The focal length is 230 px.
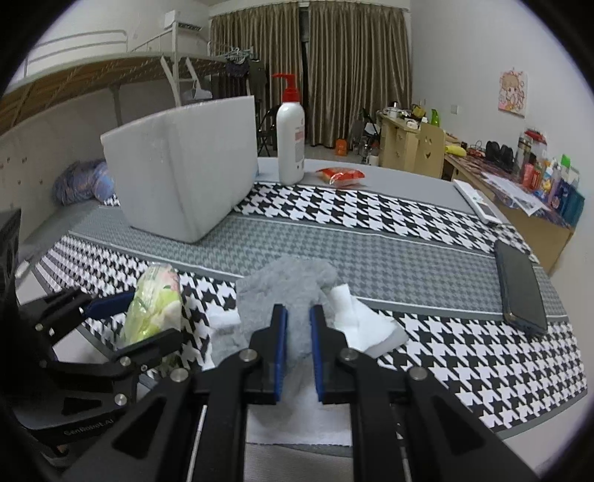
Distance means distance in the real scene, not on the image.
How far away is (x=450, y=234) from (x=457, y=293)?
12.3 cm

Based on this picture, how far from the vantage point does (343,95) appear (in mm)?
2906

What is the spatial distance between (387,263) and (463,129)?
2.012m

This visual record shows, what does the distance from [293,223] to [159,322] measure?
0.207m

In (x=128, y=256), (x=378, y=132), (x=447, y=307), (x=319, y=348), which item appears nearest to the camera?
(x=319, y=348)

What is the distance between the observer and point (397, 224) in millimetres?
293

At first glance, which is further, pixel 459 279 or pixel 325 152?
pixel 325 152

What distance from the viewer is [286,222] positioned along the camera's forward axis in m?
0.296

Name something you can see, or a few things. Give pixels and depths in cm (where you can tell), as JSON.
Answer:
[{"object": "dark phone", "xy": [522, 286]}, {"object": "grey sock", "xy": [293, 282], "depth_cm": 14.2}, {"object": "white cloth", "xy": [371, 326], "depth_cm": 15.7}, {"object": "white remote", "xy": [479, 206], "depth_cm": 32.1}]

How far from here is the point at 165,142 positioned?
0.177 meters

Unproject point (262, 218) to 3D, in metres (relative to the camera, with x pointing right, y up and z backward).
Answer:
(-0.048, 0.047, -0.305)

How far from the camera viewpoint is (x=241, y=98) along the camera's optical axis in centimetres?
25.4

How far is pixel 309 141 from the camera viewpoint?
11.677 feet

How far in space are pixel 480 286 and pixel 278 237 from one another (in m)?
0.252

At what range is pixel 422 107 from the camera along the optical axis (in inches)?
88.00

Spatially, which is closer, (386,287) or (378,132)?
(386,287)

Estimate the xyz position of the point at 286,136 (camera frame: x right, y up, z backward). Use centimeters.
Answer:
(-1.7, 18.9, -33.4)

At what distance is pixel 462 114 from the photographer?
4.251 feet
